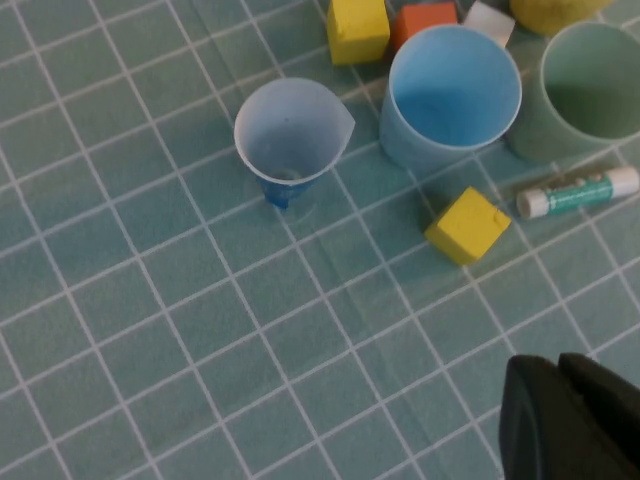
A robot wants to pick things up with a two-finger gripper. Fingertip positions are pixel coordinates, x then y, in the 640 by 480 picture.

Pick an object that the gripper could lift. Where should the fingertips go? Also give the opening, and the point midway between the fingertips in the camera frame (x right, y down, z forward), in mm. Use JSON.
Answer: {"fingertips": [[216, 138], [366, 160]], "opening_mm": 79, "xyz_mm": [-16, -52, 320]}

